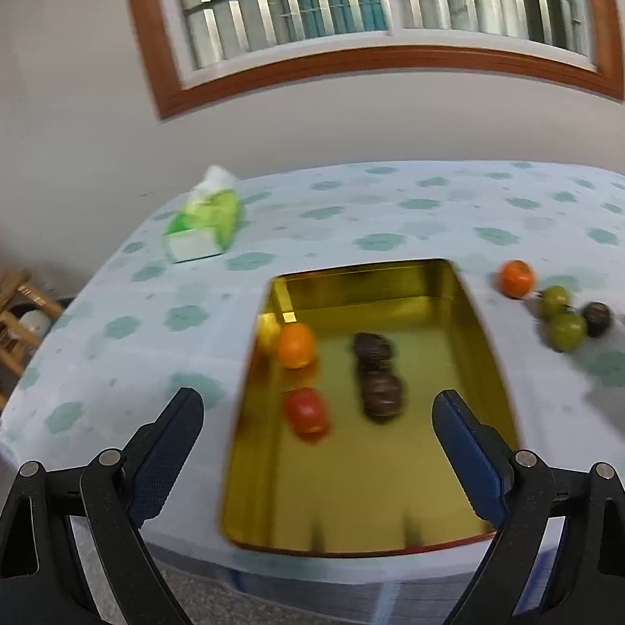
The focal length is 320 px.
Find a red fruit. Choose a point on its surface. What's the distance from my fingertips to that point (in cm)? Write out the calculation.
Where the fingertips would meet: at (315, 386), depth ≈ 13.1 cm
Red fruit: at (307, 409), depth ≈ 21.5 cm
Ahead = object depth - fingertip depth = 21.5 - 13.1 = 8.4 cm
Right of the fingertips ≈ -0.6 cm
Down from the fingertips ≈ 3.9 cm
Straight-line distance = sqrt(ahead^2 + right^2 + down^2) = sqrt(8.4^2 + (-0.6)^2 + 3.9^2) = 9.3 cm
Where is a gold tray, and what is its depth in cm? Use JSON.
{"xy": [474, 328], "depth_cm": 22.7}
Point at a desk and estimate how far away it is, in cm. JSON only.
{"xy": [150, 315], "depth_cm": 37.5}
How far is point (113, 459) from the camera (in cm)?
6.5
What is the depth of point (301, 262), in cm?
40.0
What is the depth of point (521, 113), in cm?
63.6
